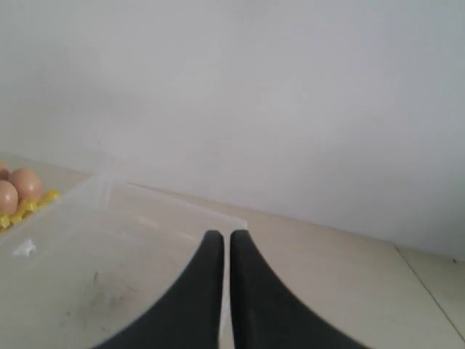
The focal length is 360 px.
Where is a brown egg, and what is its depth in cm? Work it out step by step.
Location: (27, 185)
Endpoints: (25, 169), (25, 198)
Size in pixels = 198 - 169 = 29 px
True size ≈ 4.2 cm
Distance = focal length × true size / size in pixels = 360 × 4.2 / 29 = 52.1 cm
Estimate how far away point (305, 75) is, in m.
0.610
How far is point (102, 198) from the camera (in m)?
0.586
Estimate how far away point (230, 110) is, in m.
0.646
